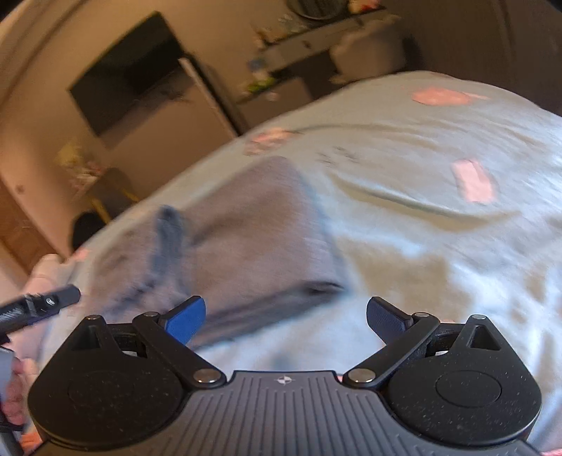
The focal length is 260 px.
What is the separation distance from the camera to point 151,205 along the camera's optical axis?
675 mm

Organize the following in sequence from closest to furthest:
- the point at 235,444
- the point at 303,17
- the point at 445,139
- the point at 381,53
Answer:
1. the point at 235,444
2. the point at 445,139
3. the point at 381,53
4. the point at 303,17

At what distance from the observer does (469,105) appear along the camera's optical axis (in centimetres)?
31.8

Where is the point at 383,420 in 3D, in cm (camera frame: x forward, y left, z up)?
(4.2, -2.0, -3.7)

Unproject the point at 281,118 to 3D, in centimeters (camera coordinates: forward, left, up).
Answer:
(65.5, 0.7, 32.3)

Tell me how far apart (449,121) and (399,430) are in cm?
40.9

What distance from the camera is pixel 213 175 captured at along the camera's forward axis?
0.58 meters

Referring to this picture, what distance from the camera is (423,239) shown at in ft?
0.65

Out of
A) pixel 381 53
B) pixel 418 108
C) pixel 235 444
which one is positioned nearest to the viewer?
pixel 235 444

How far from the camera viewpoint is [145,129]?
68.06 inches

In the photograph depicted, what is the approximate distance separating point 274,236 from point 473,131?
301mm

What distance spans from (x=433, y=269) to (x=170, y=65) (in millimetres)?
1959

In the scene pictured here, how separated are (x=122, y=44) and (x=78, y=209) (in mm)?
1552

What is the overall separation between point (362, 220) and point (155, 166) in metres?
2.07

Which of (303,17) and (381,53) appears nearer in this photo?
(381,53)

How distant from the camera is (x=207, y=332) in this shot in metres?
0.23

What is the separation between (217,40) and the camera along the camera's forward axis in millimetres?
1371

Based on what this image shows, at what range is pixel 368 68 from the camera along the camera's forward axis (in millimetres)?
1118

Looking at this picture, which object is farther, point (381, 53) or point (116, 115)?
point (116, 115)

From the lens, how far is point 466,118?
0.967 feet

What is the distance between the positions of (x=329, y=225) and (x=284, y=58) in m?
1.40

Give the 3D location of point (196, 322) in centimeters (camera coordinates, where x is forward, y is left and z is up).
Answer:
(11.3, 4.0, -3.9)

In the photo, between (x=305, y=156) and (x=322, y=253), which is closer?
(x=322, y=253)
